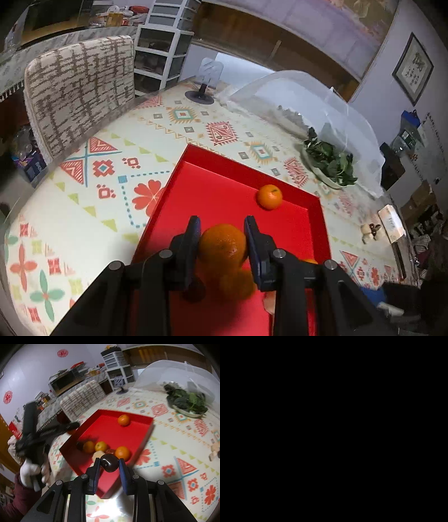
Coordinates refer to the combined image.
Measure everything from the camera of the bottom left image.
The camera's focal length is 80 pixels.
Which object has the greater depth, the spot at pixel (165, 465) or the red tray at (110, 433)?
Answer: The red tray at (110, 433).
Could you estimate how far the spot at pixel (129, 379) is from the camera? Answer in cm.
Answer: Roughly 116.8 cm.
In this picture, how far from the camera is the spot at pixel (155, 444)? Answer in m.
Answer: Roughly 0.193 m.
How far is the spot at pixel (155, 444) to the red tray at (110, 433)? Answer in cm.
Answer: Roughly 14.2 cm.
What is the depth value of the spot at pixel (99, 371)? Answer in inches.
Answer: Roughly 47.1 in.
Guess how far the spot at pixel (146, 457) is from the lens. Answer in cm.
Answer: Roughly 18.2 cm.
